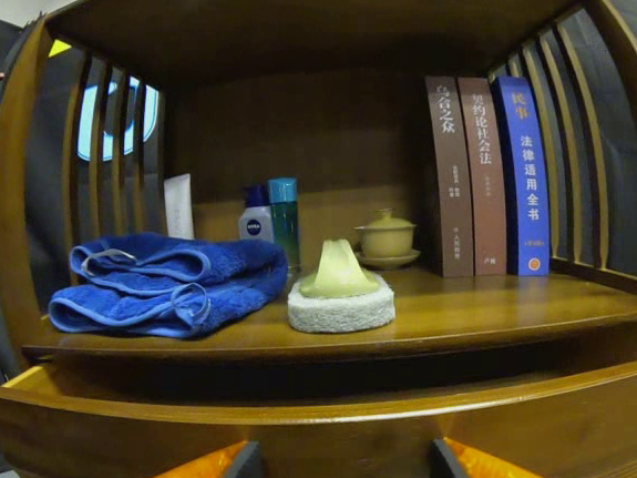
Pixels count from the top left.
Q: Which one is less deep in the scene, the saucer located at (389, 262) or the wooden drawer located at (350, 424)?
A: The wooden drawer
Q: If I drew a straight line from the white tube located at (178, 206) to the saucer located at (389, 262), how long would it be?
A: Around 11.7 in
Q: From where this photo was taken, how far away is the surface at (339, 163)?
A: Around 21.4 in
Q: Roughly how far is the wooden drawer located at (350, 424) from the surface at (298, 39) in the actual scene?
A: Around 19.7 in
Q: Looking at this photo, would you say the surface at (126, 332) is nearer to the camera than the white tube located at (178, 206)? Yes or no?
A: Yes
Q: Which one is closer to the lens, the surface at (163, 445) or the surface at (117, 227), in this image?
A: The surface at (163, 445)
